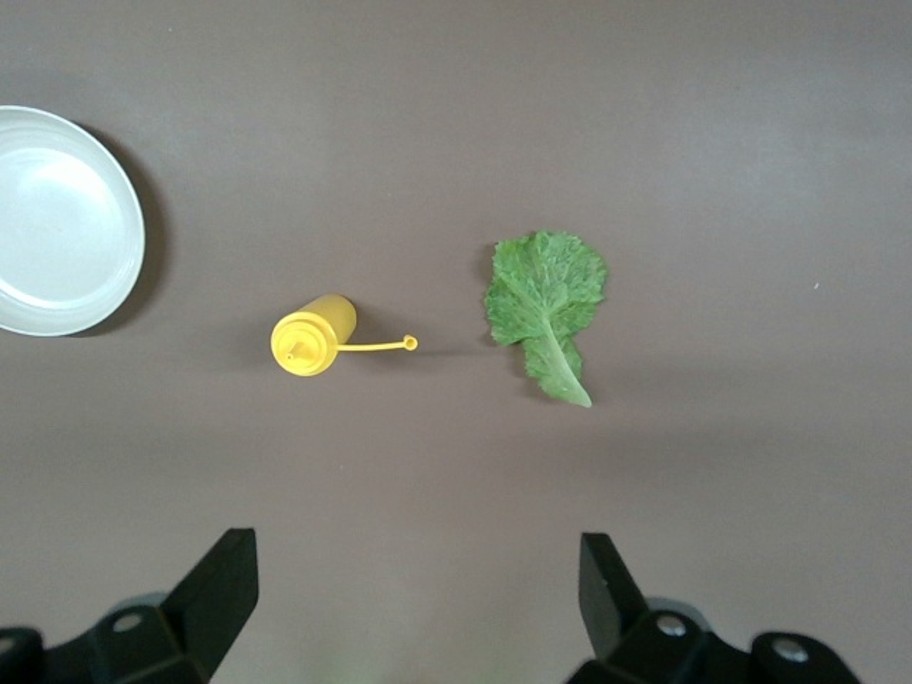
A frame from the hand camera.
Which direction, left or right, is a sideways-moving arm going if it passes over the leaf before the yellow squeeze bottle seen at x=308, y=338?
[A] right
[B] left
B
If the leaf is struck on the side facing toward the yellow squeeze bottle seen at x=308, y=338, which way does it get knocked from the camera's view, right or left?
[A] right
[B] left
A
